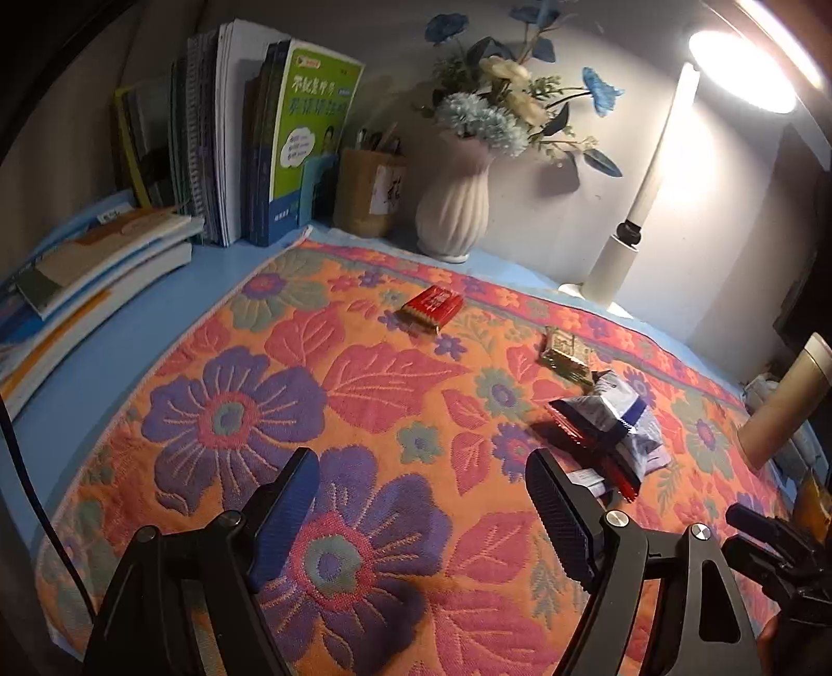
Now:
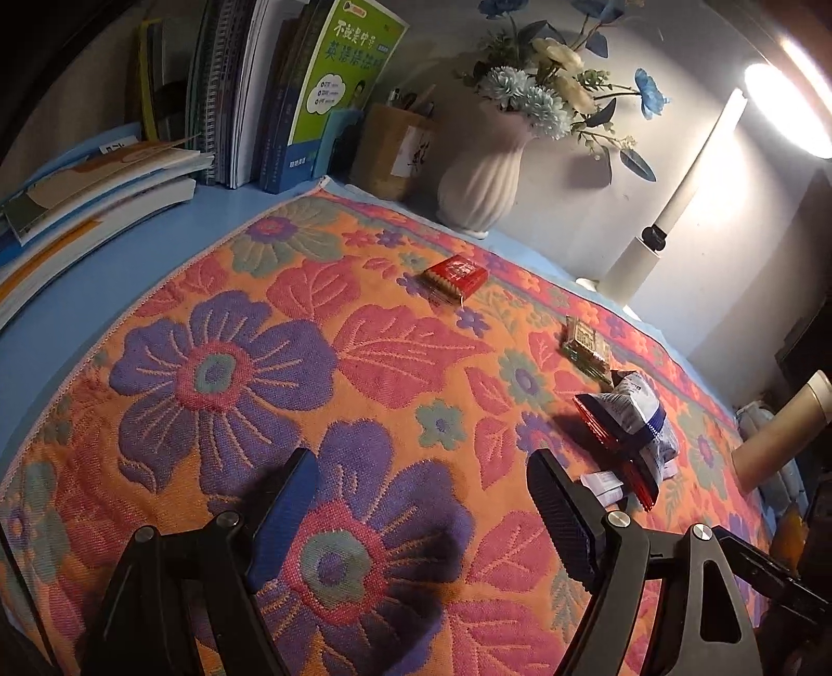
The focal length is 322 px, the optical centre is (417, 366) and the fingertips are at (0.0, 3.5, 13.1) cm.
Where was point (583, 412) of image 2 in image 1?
[556, 416]
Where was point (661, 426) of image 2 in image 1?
[637, 420]
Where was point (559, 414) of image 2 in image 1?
[537, 421]
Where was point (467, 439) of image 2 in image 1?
[443, 453]
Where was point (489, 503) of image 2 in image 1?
[466, 507]
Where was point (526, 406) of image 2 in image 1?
[502, 418]
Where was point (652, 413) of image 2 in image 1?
[627, 409]
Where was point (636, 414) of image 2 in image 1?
[607, 412]
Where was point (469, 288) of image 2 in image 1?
[444, 317]
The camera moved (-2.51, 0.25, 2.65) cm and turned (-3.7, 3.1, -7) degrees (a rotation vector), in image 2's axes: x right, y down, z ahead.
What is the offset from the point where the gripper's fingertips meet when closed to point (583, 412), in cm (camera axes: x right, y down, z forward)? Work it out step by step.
Same point in image 1: (556, 416)
Lens distortion: too large to triangulate
Depth by eye ~ 18.3 cm
Right of the camera ~ 10.5 cm
Down from the camera ~ 2.9 cm
Offset = (right, down, depth) - fingertips = (10.5, 2.9, 18.3) - (0.0, 3.5, 13.1) = (10.5, -0.6, 5.2) cm
Would the fingertips close on that exact spot? no
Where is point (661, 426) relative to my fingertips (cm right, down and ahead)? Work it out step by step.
Same point in image 1: (637, 420)
Lens distortion: too large to triangulate
Depth by eye ~ 16.3 cm
Right of the camera ~ 15.9 cm
Down from the camera ~ 3.9 cm
Offset = (right, down, depth) - fingertips = (15.9, 3.9, 16.3) - (0.0, 3.5, 13.1) = (15.9, 0.4, 3.2) cm
Would the fingertips close on that exact spot? no
